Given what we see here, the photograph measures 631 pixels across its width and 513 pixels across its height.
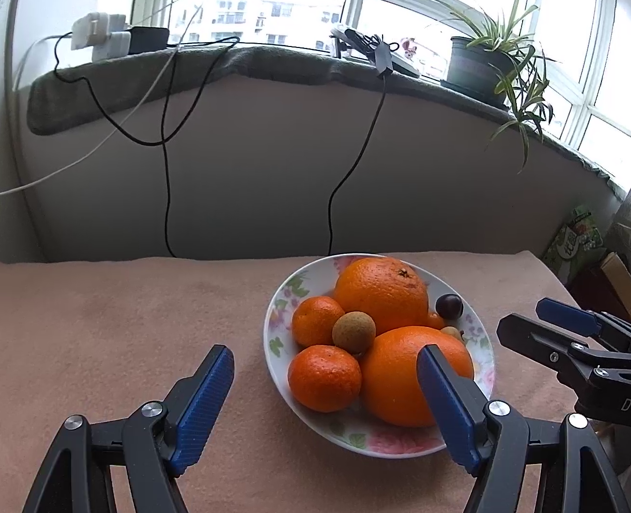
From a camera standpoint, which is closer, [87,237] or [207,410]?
[207,410]

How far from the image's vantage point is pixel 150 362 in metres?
0.187

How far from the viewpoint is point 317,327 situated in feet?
0.619

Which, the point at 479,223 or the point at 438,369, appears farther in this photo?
the point at 479,223

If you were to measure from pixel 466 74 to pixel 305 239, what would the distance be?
425 mm

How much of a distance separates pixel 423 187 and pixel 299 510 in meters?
0.461

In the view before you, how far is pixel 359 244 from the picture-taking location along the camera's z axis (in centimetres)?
49.8

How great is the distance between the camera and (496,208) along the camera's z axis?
530mm

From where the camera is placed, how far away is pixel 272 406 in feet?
0.594

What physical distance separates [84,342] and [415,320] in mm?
262

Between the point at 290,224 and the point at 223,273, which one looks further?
the point at 290,224

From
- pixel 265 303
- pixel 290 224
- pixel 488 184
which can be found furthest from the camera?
pixel 488 184

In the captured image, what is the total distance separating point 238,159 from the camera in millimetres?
360

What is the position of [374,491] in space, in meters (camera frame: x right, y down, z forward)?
(0.035, 0.146, 0.140)

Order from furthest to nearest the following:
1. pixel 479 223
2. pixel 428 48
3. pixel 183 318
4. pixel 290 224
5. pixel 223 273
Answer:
pixel 428 48
pixel 479 223
pixel 290 224
pixel 223 273
pixel 183 318

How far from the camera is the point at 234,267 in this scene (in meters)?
0.283

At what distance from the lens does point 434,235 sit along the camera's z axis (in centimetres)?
52.9

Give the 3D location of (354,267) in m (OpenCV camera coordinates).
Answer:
(0.029, 0.008, 0.221)

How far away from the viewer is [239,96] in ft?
1.024

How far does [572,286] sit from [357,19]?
1.179 meters

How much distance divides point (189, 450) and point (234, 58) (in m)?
0.358

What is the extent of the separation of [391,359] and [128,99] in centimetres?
38.7

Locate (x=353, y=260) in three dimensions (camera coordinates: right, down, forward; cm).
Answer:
(3.4, 0.4, 26.7)
